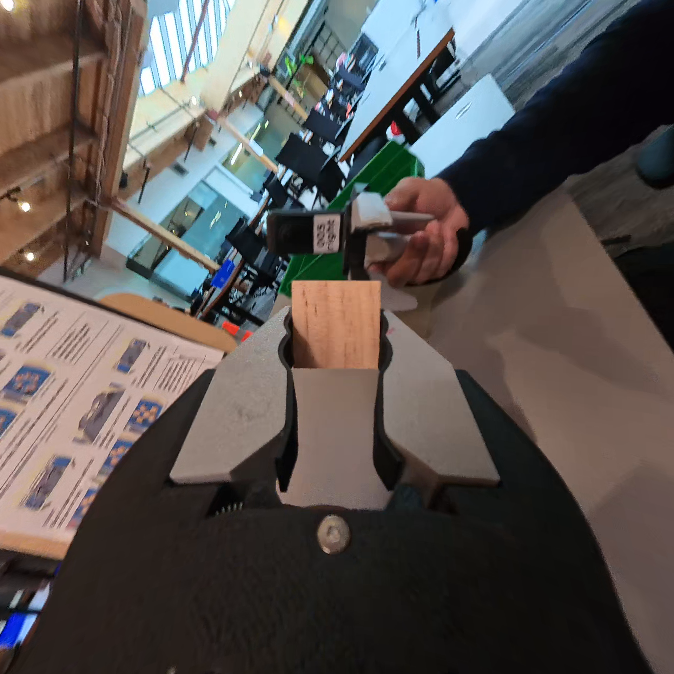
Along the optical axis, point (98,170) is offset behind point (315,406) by 417.3 cm.
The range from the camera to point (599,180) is 114.8 cm.
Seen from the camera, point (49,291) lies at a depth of 43.0 cm.
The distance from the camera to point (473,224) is 30.4 cm.
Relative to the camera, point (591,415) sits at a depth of 18.3 cm.
